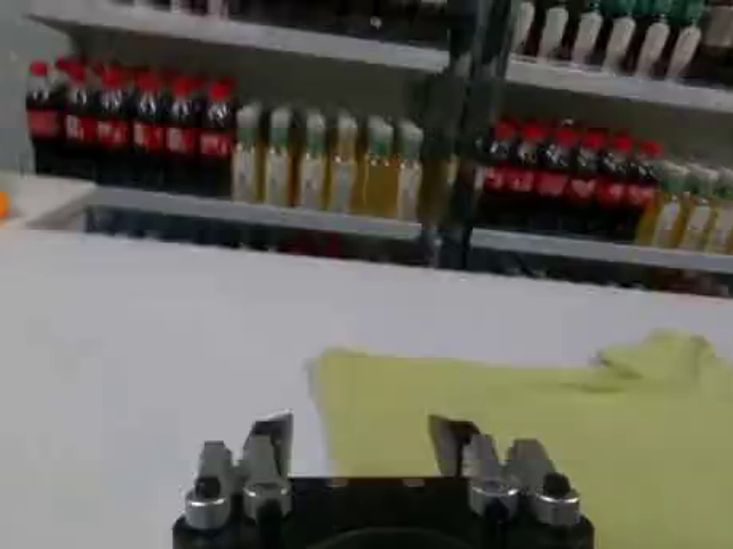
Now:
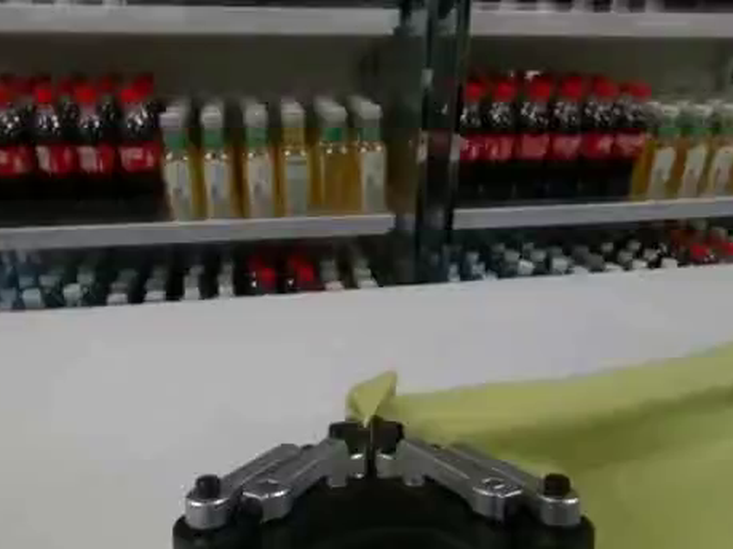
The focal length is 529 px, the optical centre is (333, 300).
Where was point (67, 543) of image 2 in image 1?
[169, 355]
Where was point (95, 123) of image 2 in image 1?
[184, 111]
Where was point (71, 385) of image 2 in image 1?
[165, 283]
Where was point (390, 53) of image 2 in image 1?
[438, 88]
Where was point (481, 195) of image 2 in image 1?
[499, 220]
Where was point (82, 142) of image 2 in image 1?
[171, 125]
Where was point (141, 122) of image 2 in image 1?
[222, 115]
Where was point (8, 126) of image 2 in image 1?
[115, 104]
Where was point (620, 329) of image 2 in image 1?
[568, 317]
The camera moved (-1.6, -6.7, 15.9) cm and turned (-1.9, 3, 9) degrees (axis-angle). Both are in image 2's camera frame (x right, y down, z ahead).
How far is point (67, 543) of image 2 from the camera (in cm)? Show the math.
Match in image 1: (169, 355)
Lens distortion: small
With the camera's turn undone = (169, 355) rotated by (1.9, -3, -9) degrees = (148, 366)
Shift in y = 366 − 543 = -177 px
Pixels from centre = 366 − 300 = 66 px
Depth = (focal length × move down − pixels from centre × move ahead) / shift = (529 × (-6.7) − 66 × 15.9) / (-177) = (-3544.3 − 1049.4) / (-177) = -4593.7 / (-177) = 26.0 cm
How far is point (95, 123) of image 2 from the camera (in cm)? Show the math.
Match in image 1: (184, 111)
Lens distortion: small
With the camera's turn undone = (184, 111) rotated by (1.9, -3, -9) degrees = (122, 116)
Shift in x = 122 − 95 = 27 px
Pixels from centre = 122 − 333 = -211 px
Depth = (focal length × move right − pixels from centre × move ahead) / shift = (529 × (-1.6) − (-211) × 15.9) / 27 = (-846.4 − (-3354.9)) / 27 = 2508.5 / 27 = 92.9 cm
